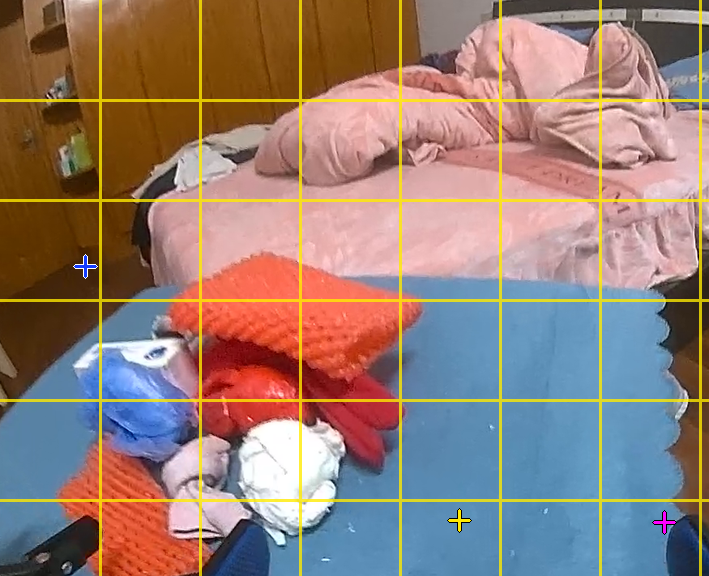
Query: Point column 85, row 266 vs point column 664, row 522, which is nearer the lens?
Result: Point column 664, row 522
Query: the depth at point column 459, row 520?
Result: 0.21 m
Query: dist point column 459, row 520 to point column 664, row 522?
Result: 0.10 m
